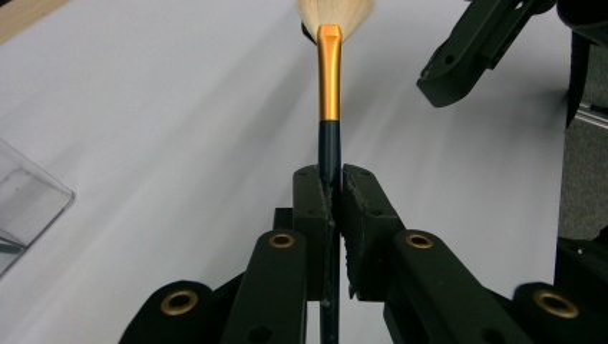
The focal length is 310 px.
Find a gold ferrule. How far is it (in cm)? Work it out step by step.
Pixel: (327, 33)
Edges: (329, 25), (329, 119)
Size in the image = 119 - 25 = 94 px
Physical size ~ 2.9 cm
Depth = focal length * physical size / size in the image = 310 * 2.9 / 94 = 9.6 cm
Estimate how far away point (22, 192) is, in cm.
21.7
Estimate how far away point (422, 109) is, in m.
0.27
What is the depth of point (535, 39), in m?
0.32
